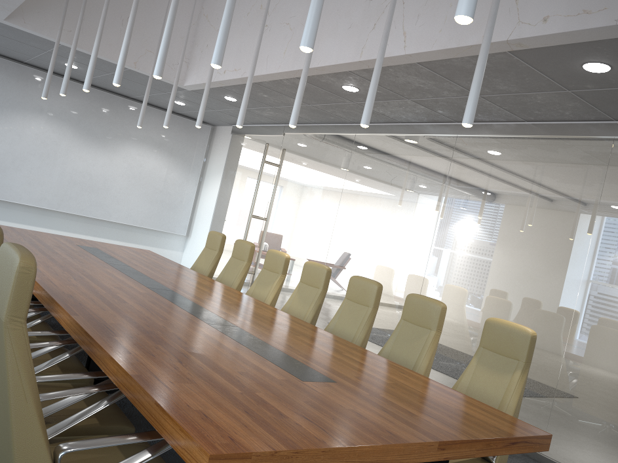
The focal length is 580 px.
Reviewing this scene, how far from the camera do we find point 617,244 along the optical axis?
562 cm

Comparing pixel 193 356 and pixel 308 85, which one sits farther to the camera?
pixel 308 85

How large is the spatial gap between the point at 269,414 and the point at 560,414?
4231 mm

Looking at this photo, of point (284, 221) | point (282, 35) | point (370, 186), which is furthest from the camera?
point (284, 221)

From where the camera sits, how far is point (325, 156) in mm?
9520

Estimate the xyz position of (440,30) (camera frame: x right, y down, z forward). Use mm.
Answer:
(1125, -1727, 4968)

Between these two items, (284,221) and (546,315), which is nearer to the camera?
(546,315)

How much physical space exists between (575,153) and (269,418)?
16.1ft

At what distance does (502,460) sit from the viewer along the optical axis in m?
4.12

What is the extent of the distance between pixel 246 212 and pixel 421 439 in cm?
867

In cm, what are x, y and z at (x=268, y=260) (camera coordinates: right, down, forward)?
(-49, 36, 708)

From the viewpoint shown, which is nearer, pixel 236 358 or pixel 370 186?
pixel 236 358

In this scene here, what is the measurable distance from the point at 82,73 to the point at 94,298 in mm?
7204

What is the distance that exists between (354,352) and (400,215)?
3.73 m

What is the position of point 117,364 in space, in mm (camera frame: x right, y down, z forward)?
(-938, 652, 2856)

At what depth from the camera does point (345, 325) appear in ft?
18.7

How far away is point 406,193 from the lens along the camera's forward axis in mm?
7934

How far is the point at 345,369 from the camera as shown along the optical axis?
3.86 m

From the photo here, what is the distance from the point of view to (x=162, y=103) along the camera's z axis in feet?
37.8

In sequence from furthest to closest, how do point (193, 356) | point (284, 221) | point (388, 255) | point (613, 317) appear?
1. point (284, 221)
2. point (388, 255)
3. point (613, 317)
4. point (193, 356)

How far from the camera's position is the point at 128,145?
11.8m

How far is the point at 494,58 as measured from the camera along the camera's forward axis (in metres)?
4.88

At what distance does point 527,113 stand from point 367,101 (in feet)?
8.54
